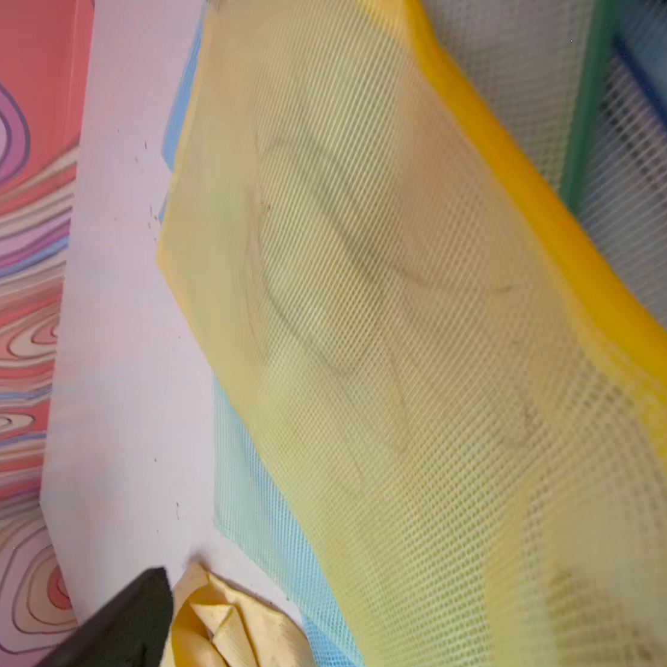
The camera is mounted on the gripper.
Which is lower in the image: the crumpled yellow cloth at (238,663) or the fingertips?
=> In the image, the crumpled yellow cloth at (238,663) appears lower than the fingertips.
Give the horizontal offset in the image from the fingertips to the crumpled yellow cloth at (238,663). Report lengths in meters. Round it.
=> Something like 0.11 m left.
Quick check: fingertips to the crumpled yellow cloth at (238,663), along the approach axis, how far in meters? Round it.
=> Something like 0.12 m.
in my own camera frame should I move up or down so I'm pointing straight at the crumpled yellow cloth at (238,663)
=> The gripper should go down.
